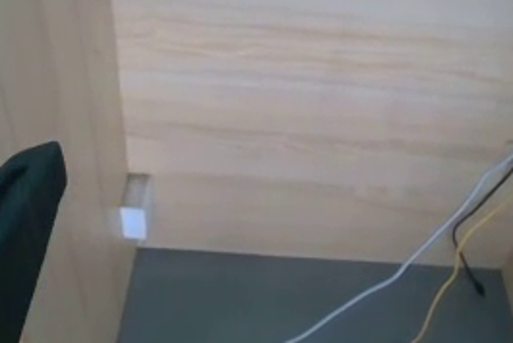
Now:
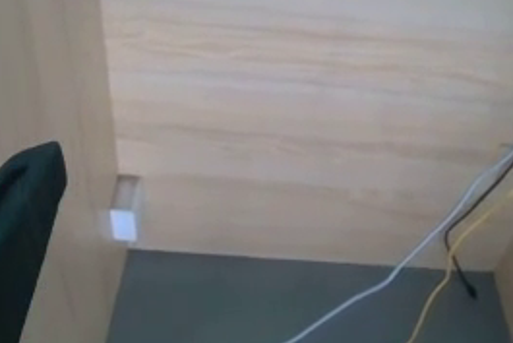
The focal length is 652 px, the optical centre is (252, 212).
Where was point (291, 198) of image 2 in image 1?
[299, 196]
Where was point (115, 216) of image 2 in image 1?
[125, 214]
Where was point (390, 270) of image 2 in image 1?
[397, 267]
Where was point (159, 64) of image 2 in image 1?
[169, 63]
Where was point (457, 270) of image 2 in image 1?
[465, 267]
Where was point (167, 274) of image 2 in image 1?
[176, 271]
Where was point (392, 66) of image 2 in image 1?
[399, 64]
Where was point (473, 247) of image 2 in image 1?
[480, 244]
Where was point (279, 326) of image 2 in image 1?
[288, 323]
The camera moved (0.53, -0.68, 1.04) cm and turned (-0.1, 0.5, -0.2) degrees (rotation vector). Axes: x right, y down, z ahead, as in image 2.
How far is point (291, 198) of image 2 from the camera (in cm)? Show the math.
In image 1: (299, 196)
Lens distortion: small
Without the rotation = (299, 196) rotated by (0.1, -0.5, 0.2) degrees = (293, 195)
Disparity in y = 195 − 198 = -3 px, too small to triangulate
Estimated depth ≈ 111.7 cm
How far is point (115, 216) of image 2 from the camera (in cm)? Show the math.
In image 1: (125, 214)
Lens distortion: small
Without the rotation = (125, 214) rotated by (0.1, -0.5, 0.2) degrees = (119, 212)
Disparity in x = 119 − 115 = 4 px, too small to triangulate
Estimated depth ≈ 102.8 cm
